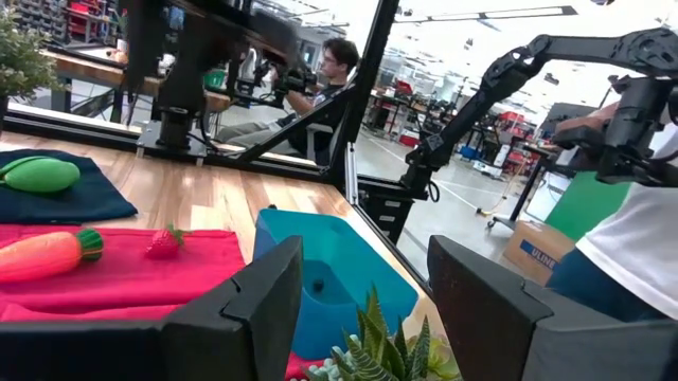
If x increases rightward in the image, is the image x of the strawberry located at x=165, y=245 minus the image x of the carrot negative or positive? positive
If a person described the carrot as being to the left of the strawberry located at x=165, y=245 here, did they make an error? no
